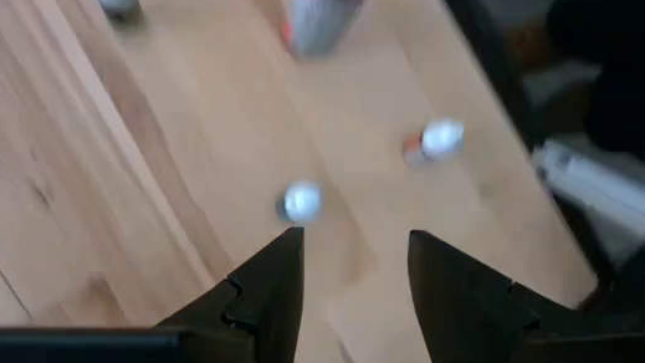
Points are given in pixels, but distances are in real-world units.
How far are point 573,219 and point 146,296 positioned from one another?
290 mm

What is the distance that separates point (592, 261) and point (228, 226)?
263 mm

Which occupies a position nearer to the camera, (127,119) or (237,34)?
(127,119)

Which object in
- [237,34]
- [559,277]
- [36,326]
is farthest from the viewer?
[559,277]

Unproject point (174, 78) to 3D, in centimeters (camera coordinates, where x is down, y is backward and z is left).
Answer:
(-5.9, -23.0, 8.4)

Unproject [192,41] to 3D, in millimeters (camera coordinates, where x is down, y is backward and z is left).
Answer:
(-83, -238, 77)

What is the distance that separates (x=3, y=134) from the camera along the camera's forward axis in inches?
8.06

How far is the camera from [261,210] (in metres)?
0.24

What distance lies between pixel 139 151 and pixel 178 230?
49 millimetres

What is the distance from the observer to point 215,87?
0.24 metres

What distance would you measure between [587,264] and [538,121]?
0.365 feet

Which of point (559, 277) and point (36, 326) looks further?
point (559, 277)

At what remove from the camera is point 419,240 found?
100mm

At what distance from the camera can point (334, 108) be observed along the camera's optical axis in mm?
259

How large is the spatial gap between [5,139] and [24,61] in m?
0.04

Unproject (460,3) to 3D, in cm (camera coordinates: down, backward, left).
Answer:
(-13.0, -29.1, -10.1)

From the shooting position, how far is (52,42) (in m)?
0.22

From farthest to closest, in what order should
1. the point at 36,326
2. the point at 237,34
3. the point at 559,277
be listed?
the point at 559,277 → the point at 237,34 → the point at 36,326

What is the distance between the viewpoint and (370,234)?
25.5 cm

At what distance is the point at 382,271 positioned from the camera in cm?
25.3

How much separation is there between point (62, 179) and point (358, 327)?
18.4 centimetres

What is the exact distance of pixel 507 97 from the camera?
0.955ft

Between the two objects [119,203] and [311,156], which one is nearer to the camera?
[119,203]
